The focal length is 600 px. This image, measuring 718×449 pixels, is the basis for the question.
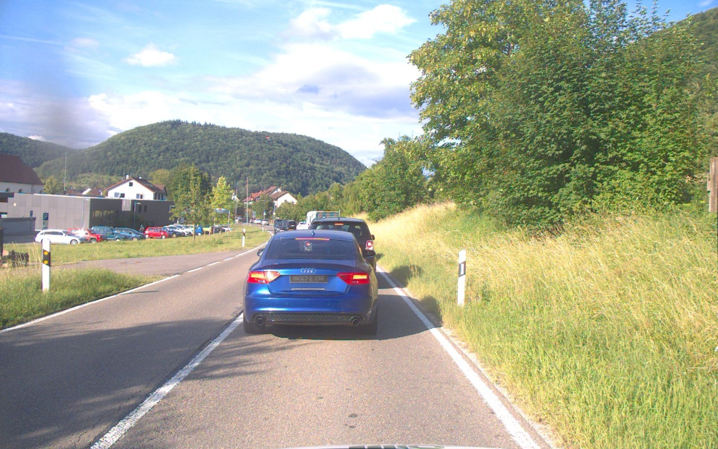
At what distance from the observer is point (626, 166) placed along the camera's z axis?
723 inches

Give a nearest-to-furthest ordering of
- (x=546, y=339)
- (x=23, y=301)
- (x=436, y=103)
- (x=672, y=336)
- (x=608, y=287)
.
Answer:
1. (x=672, y=336)
2. (x=546, y=339)
3. (x=608, y=287)
4. (x=23, y=301)
5. (x=436, y=103)

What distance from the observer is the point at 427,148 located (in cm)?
2783

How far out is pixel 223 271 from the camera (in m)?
18.7

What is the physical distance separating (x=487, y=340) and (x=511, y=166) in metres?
11.8

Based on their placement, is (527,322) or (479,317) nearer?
(527,322)

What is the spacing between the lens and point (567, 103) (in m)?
17.7

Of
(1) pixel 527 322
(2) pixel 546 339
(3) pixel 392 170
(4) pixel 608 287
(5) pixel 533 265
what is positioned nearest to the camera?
(2) pixel 546 339

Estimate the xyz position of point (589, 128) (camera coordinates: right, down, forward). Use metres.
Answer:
(6.32, -2.48, 16.97)

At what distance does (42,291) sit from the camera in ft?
34.7

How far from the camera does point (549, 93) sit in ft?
58.0

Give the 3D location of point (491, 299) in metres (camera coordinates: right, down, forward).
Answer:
(2.34, 1.38, 11.16)

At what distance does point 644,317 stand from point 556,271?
445 centimetres

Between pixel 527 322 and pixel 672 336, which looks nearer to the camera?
pixel 672 336

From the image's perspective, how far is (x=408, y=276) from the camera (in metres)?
15.9

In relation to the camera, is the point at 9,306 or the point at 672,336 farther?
the point at 9,306

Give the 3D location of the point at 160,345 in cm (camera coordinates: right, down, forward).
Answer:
(-251, 147, 744)

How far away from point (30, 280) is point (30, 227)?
7789 centimetres

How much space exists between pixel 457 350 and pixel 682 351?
2.43 meters

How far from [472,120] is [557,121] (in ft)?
23.3

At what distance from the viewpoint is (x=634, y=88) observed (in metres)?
16.6

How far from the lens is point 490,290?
38.0 ft

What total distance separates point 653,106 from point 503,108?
4929mm
